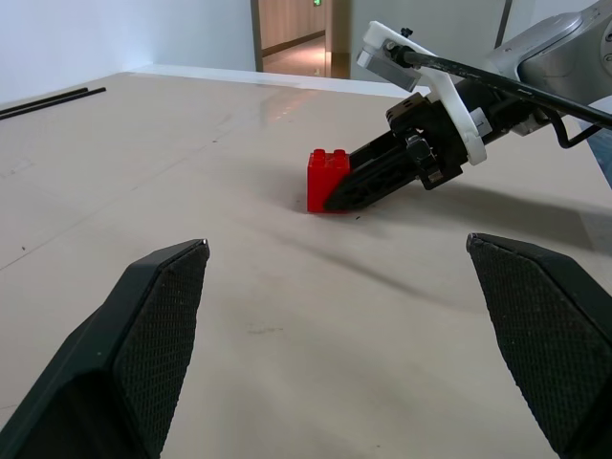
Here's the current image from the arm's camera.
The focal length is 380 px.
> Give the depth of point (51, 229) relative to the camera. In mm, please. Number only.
279
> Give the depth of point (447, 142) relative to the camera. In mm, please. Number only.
239
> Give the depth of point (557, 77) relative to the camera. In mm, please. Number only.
220
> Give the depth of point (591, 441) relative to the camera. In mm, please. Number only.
62
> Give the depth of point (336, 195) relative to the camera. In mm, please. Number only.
270
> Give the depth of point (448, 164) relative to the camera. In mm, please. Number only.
245
